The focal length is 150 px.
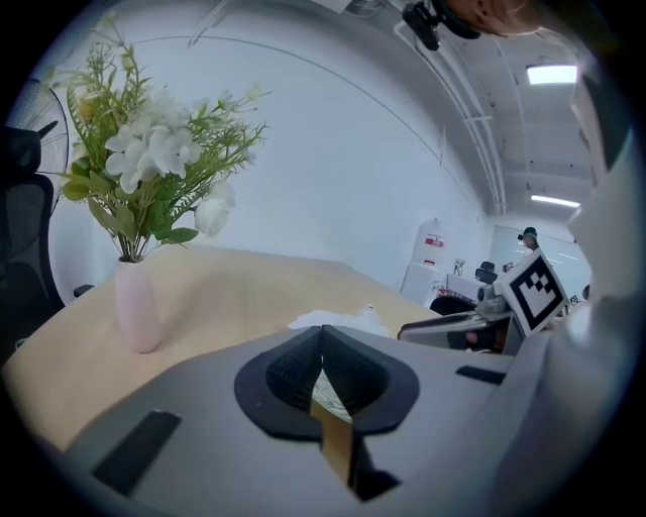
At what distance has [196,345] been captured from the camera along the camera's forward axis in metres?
0.161

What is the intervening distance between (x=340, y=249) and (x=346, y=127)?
2.741 feet

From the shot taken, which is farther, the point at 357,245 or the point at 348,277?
the point at 357,245

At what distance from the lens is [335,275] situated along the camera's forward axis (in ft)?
2.286

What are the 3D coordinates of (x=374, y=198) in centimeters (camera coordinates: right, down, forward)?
(39.1, -41.7, 105.1)

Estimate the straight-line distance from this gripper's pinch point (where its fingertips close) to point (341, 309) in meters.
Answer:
0.296

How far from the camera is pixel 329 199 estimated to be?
907 mm

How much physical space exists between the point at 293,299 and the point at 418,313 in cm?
41.4

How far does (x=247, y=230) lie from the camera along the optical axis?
74.9 centimetres

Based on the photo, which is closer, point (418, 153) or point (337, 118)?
point (337, 118)

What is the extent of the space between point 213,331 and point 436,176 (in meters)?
2.124

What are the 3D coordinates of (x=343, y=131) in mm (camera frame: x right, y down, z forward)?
(142, -806, 831)

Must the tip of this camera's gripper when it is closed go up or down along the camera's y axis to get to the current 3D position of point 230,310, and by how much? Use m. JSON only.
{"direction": "down", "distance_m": 0.058}

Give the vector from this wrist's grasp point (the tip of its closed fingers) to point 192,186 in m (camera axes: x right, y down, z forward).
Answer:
(-0.140, -0.123, 0.009)

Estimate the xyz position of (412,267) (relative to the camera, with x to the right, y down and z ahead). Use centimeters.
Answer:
(87.9, 12.1, 135.0)

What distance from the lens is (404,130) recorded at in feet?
3.400

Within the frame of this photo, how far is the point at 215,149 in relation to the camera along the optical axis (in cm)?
11.4

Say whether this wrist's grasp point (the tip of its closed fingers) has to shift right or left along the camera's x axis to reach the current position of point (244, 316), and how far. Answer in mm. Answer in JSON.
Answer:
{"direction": "left", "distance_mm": 158}

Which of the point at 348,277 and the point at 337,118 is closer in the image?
the point at 348,277

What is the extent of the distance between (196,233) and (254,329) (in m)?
0.181

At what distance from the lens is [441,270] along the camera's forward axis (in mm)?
1242

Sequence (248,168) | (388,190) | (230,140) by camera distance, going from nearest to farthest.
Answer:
(230,140), (248,168), (388,190)

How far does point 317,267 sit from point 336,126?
893 mm

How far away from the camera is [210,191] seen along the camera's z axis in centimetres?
12.6

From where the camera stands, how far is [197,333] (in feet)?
0.596

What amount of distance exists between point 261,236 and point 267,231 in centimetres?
4.3

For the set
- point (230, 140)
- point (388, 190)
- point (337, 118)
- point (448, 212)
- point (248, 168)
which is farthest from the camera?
point (448, 212)
